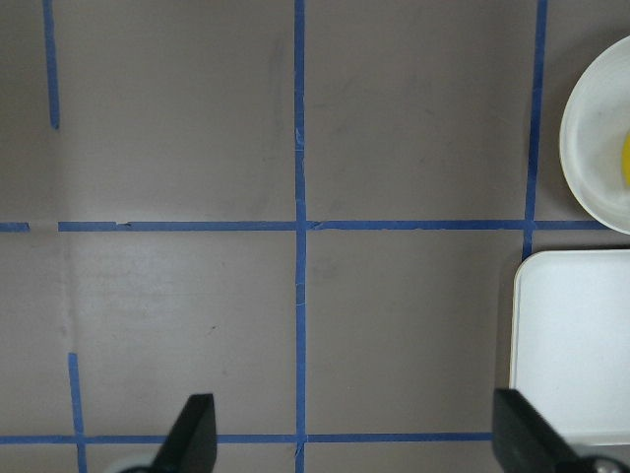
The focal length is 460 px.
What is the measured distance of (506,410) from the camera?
13.5cm

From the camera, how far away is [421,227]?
1.561 ft

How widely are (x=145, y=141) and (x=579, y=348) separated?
50.8 centimetres

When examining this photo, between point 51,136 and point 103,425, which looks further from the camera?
point 103,425

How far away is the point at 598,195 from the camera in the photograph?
0.468 metres

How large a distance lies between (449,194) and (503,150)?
0.229ft

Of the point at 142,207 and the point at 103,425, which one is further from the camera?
the point at 103,425

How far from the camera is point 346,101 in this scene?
0.456 metres

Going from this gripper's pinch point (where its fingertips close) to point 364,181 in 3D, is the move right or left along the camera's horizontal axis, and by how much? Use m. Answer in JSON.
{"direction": "right", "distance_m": 0.037}

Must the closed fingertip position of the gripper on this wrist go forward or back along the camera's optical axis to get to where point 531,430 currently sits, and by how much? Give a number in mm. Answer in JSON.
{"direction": "back", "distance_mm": 41}

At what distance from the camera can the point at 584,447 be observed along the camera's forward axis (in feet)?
1.687

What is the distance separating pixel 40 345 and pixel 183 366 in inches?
6.08

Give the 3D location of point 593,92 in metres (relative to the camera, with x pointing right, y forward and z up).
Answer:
(0.274, 0.452, 0.143)

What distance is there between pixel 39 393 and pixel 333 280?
0.345 meters

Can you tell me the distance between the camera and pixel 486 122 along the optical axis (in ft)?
1.511

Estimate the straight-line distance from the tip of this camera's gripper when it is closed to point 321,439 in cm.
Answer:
39.0

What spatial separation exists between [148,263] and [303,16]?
0.294 m

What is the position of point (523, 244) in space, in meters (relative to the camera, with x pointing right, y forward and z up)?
(0.216, 0.480, -0.009)

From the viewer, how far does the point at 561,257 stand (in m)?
0.480

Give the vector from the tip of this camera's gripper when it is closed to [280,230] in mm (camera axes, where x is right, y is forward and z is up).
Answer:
(-50, 315, 64)

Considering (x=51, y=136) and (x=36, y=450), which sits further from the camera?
(x=36, y=450)

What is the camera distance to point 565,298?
48.7 cm

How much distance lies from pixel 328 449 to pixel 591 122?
0.443 metres

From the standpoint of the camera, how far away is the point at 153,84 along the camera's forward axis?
451 millimetres

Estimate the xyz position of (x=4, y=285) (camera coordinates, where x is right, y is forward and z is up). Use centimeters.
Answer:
(-33.0, 48.0, -5.1)
